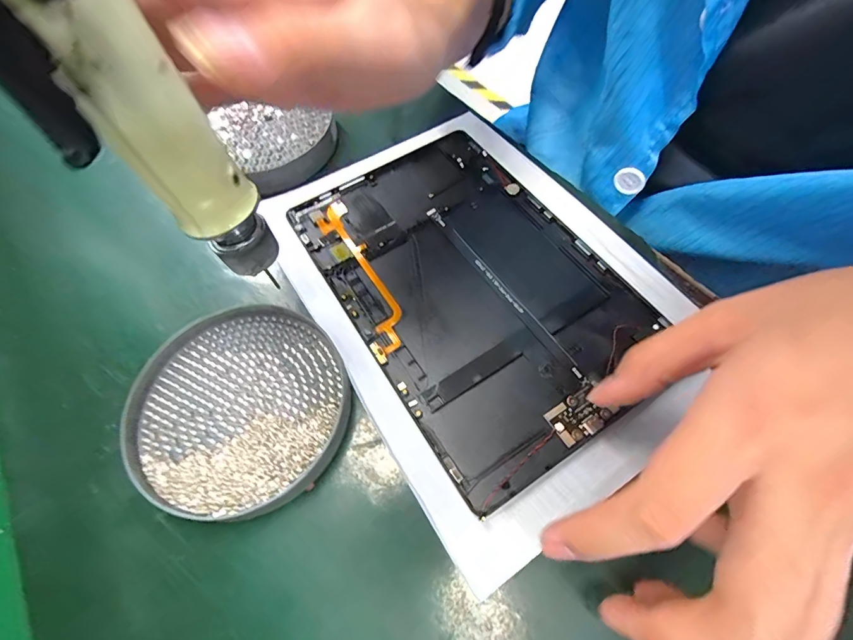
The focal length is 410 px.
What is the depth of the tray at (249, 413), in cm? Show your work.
Edges: (122, 414), (350, 413)
Actual span: about 12.6 cm
Apparent span = sqrt((350 - 122)^2 + (414 - 413)^2) = 228 px
Distance from the camera = focal length * actual span / apparent span = 410 * 12.6 / 228 = 22.7 cm
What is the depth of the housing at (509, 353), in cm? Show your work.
Edges: (403, 141), (609, 496)
Actual span: about 26.6 cm
Apparent span = sqrt((609 - 403)^2 + (496 - 141)^2) = 410 px
Distance from the camera = focal length * actual span / apparent span = 410 * 26.6 / 410 = 26.6 cm
